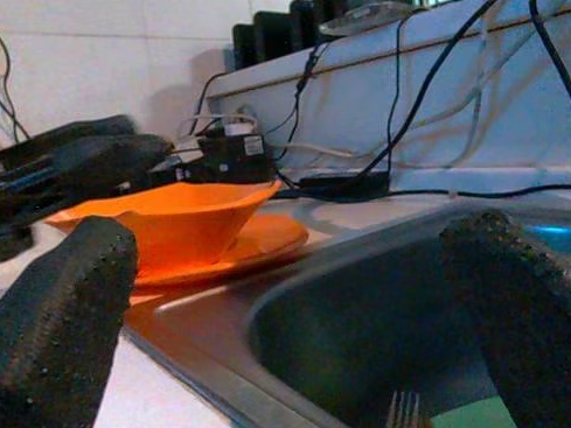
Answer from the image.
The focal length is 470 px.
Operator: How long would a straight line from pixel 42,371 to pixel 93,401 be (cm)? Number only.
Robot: 1.9
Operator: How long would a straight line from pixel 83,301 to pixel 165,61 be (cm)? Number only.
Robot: 94.5
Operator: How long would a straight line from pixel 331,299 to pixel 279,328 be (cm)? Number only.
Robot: 5.7
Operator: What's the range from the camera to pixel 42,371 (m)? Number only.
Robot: 0.061
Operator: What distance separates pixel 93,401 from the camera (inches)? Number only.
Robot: 3.1
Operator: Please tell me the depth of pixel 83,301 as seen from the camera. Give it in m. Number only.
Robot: 0.071
